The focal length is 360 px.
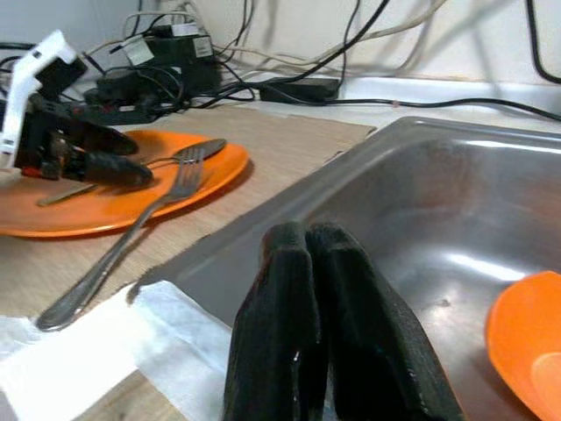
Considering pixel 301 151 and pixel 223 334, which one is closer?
pixel 223 334

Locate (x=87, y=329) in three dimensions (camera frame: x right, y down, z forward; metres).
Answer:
(-0.100, 0.064, 0.181)

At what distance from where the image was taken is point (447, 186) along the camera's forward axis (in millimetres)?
422

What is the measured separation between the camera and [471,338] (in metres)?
0.377

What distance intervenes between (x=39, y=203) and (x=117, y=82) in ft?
1.040

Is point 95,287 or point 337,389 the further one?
point 95,287

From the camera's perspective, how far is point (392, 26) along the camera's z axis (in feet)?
1.664

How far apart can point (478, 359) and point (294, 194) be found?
0.850 ft

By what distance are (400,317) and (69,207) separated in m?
0.319

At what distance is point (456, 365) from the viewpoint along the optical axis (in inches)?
13.97

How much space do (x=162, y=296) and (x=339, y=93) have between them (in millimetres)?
477

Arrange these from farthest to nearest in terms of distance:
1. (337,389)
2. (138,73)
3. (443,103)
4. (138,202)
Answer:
(138,73)
(443,103)
(138,202)
(337,389)

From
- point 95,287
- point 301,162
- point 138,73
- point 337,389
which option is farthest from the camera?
point 138,73

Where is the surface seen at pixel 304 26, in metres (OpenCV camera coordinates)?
(0.044, -0.306, 0.598)

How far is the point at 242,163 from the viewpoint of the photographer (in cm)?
33.8

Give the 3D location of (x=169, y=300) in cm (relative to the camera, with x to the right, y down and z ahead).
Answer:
(-6.1, 5.2, 19.4)

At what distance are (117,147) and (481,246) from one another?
44.3cm

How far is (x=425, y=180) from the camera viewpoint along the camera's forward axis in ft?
1.373

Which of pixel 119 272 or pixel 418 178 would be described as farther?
pixel 418 178

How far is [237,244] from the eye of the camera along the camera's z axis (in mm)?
244

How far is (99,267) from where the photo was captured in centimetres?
22.0

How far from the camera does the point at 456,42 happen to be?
47.1cm

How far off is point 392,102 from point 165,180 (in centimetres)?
36.3
